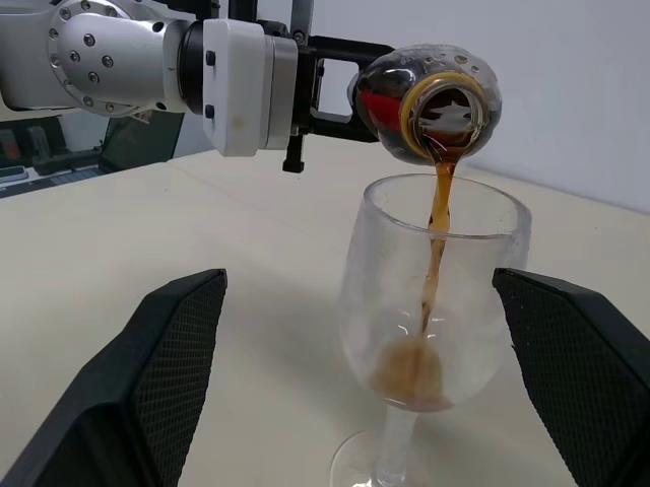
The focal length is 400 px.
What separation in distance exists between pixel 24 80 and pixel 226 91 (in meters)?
0.14

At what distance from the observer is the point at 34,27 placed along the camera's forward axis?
0.20 metres

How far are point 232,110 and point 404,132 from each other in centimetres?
6.8

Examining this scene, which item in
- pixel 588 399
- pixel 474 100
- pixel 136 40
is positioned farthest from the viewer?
pixel 136 40

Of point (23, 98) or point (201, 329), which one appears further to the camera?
point (23, 98)

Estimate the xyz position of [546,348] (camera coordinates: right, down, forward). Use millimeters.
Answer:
(46, 22, 80)

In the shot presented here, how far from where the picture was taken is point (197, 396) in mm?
79

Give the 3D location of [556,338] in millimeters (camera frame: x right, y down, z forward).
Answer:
(46, 19, 77)

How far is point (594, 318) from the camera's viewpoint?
0.07 meters

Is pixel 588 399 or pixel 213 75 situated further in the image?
pixel 213 75

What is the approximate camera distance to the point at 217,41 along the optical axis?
152mm

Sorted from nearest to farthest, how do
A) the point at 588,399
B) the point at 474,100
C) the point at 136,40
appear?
the point at 588,399 → the point at 474,100 → the point at 136,40

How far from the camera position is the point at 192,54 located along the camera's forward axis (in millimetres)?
200

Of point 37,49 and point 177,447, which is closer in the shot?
point 177,447

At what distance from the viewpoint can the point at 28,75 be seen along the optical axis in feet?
0.69

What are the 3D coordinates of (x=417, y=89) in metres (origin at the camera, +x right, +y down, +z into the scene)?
(0.036, -0.056, 0.147)

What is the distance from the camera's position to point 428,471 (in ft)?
0.76

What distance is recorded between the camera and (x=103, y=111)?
222 millimetres

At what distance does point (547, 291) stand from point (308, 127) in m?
0.14

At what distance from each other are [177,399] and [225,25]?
130 millimetres

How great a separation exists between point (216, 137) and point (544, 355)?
0.14m

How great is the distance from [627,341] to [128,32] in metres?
0.23

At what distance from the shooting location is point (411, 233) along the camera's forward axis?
0.14 meters
